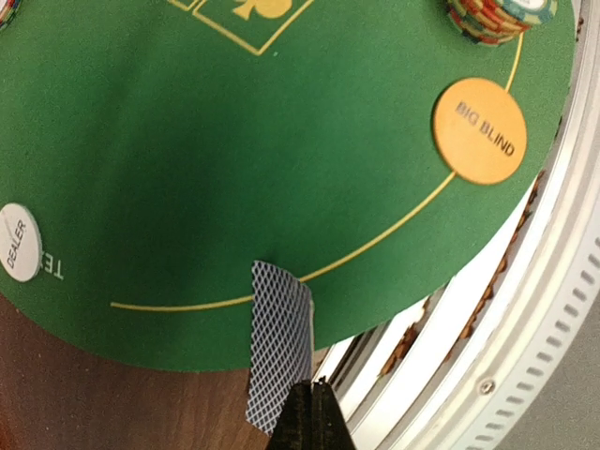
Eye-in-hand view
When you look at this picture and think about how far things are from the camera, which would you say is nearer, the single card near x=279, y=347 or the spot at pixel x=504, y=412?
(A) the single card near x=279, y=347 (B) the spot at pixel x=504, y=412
(A) the single card near x=279, y=347
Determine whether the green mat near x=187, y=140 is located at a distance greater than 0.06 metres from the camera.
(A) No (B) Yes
(B) Yes
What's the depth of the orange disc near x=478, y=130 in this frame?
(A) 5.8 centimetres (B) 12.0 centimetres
(B) 12.0 centimetres
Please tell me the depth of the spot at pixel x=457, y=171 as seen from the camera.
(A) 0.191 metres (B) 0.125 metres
(B) 0.125 metres
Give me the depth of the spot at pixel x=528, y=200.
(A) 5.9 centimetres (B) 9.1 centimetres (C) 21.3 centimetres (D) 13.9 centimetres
(D) 13.9 centimetres
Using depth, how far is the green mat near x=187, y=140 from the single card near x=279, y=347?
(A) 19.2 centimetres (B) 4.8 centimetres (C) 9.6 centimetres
(C) 9.6 centimetres
